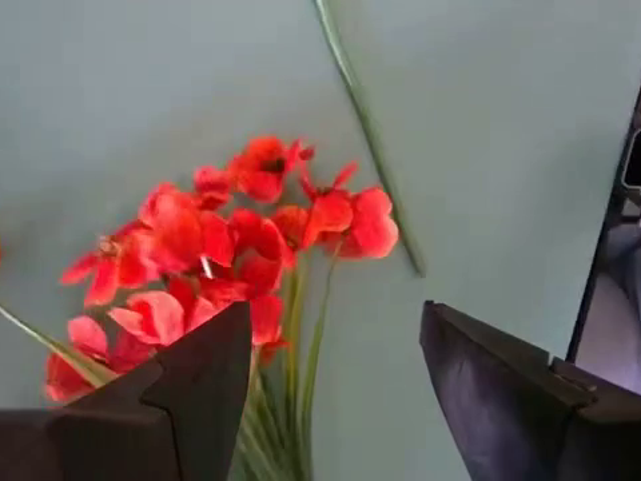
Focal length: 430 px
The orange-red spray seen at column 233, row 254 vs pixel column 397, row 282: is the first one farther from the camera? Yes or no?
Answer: no
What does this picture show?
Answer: A dark two-jawed gripper is held over a grey-green surface with a bunch of red flowers and loose green stems on it.
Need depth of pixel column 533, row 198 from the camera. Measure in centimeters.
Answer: 26.3 centimeters
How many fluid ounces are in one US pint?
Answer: 16 fluid ounces
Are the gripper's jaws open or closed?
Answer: The gripper's jaws are open.
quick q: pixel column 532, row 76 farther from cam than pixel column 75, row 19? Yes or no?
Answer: yes
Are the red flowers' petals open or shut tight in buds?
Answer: The petals are open.
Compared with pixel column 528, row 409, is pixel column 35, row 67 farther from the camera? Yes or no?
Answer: yes
